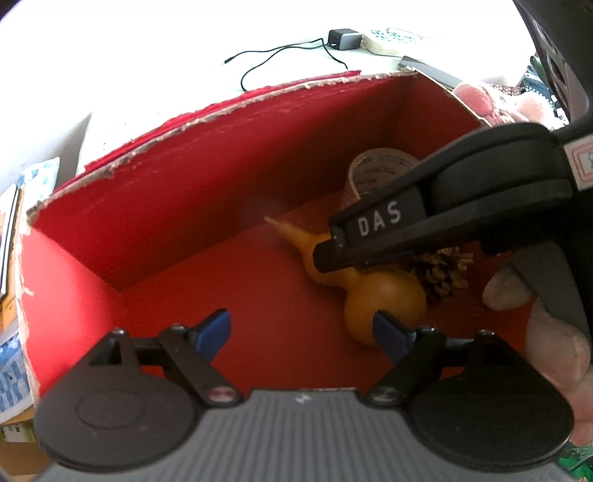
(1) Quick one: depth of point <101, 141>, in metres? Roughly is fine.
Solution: 0.33 metres
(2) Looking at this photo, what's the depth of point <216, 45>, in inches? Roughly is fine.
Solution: 15 inches
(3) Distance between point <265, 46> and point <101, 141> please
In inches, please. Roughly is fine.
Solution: 13 inches
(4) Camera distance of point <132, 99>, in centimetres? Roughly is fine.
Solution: 37 centimetres
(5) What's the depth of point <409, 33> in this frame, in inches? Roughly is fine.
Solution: 18 inches
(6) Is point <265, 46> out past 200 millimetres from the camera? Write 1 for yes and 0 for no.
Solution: 1
